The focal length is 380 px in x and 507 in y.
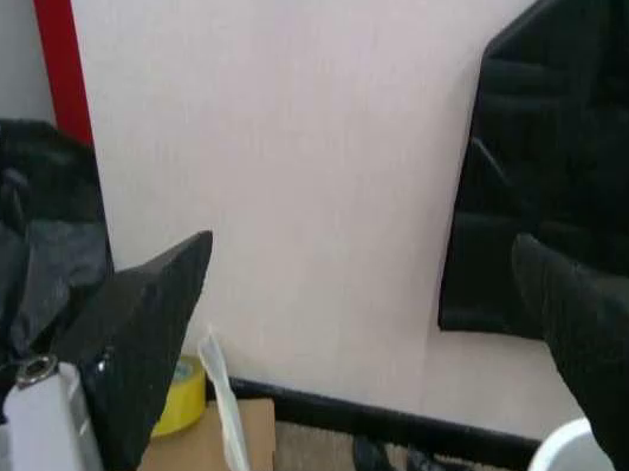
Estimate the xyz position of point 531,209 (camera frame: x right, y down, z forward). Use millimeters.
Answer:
(235, -21, 402)

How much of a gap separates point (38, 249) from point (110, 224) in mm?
84

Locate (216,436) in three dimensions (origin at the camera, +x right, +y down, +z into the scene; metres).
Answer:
(-0.131, 0.204, 0.518)

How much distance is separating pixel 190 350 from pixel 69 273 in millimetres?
182

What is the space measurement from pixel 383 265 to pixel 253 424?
25.0 centimetres

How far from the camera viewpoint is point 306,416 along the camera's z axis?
60.0 cm

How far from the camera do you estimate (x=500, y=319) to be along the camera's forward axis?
0.447m

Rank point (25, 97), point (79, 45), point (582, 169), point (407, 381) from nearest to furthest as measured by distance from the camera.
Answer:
point (582, 169), point (79, 45), point (407, 381), point (25, 97)

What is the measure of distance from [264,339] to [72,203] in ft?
0.989

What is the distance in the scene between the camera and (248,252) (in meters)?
0.515

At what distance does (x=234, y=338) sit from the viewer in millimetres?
570

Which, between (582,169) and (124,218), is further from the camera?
(124,218)

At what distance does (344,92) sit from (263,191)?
137 millimetres

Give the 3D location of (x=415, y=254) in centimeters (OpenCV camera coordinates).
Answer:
(12.8, 1.8, 47.6)

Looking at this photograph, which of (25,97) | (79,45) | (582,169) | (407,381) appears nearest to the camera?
(582,169)

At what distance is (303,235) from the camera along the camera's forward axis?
1.620 ft

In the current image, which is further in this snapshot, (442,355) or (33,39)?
(33,39)

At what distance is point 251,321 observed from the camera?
1.818 ft

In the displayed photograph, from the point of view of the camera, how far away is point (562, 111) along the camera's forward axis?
36.8 centimetres

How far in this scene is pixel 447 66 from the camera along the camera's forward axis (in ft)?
1.300

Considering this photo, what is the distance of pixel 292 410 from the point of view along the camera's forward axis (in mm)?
601

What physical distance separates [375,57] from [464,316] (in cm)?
24.9
